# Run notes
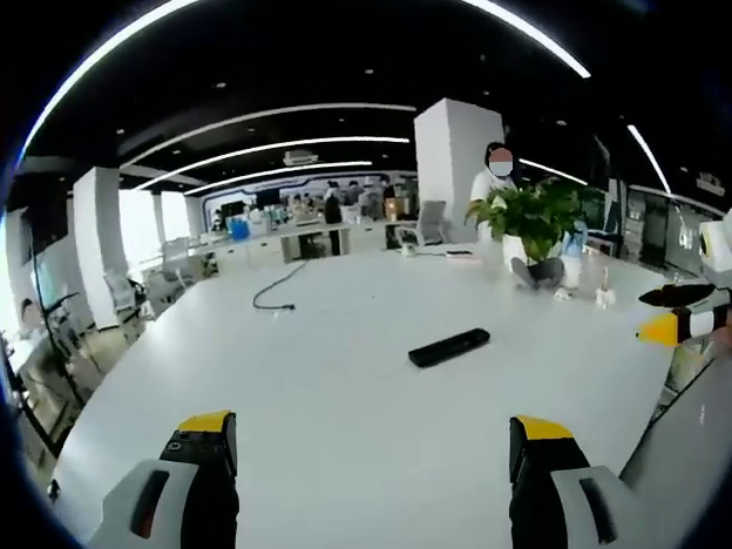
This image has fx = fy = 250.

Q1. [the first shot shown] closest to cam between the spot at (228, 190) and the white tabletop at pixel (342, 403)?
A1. The white tabletop at pixel (342, 403).

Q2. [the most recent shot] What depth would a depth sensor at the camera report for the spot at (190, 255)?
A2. 243 cm.

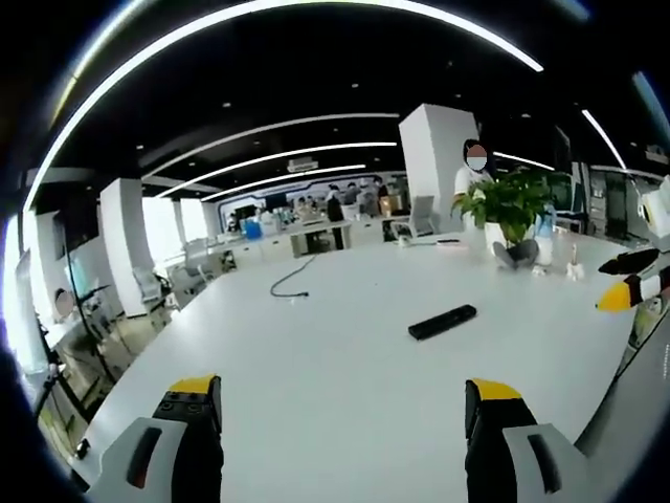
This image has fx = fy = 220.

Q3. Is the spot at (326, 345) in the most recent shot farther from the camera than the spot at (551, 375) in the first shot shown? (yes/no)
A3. Yes.

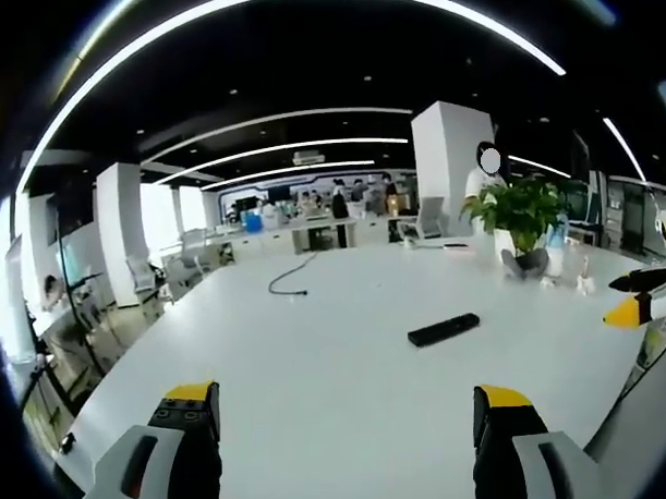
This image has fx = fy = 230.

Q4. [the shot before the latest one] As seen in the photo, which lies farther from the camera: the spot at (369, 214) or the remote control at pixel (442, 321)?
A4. The spot at (369, 214).

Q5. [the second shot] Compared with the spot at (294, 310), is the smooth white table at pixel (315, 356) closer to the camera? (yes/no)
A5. Yes.

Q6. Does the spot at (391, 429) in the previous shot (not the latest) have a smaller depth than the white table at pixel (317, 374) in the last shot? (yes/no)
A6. Yes.

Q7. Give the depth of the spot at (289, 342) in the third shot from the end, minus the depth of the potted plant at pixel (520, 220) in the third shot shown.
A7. -10 cm.

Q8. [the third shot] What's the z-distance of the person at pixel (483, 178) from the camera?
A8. 140 cm.

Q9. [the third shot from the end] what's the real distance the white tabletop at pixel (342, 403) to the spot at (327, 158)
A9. 626 cm.

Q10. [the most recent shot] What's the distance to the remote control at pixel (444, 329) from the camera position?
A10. 36 cm.

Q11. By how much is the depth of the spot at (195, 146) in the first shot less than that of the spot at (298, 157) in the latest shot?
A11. 190 cm.

